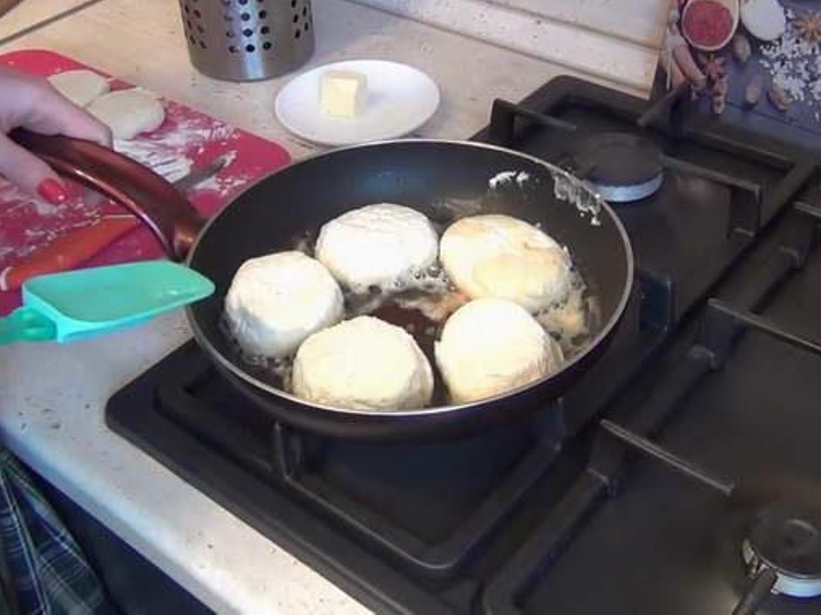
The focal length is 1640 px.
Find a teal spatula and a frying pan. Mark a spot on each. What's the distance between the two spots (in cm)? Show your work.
Teal spatula: pixel (83, 306), depth ≈ 84.2 cm
Frying pan: pixel (348, 190), depth ≈ 107.0 cm
Difference across the image ≈ 14.7 cm
Depth difference = 107.0 - 84.2 = 22.8 cm
Total distance = sqrt(difference across the image^2 + depth difference^2) = sqrt(14.7^2 + 22.8^2) = 27.1 cm
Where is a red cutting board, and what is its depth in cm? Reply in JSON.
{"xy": [12, 219], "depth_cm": 109.4}
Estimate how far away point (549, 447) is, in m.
0.878
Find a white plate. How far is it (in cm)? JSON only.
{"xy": [379, 112], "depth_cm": 120.6}
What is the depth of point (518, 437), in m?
0.895
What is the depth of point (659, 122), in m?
1.124
